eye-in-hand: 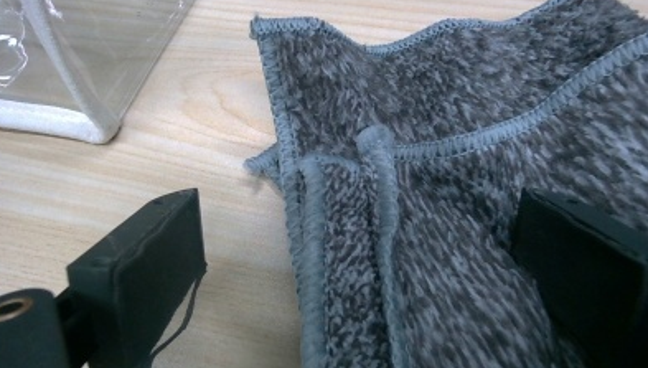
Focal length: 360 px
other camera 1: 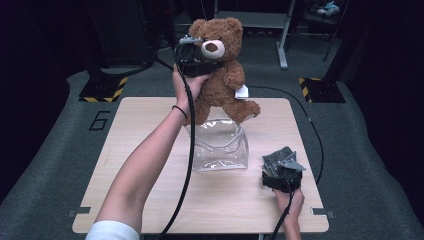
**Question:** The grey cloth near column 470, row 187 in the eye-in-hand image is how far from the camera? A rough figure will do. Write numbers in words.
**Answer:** One hundred one millimetres

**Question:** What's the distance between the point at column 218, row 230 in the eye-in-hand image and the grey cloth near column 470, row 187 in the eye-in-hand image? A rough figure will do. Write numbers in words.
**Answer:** Seventy-nine millimetres

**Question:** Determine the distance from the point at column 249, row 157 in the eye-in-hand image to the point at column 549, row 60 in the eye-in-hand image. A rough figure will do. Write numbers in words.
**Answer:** One hundred eighteen millimetres

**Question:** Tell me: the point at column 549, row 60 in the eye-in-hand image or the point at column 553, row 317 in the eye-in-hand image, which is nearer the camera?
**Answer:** The point at column 553, row 317 in the eye-in-hand image

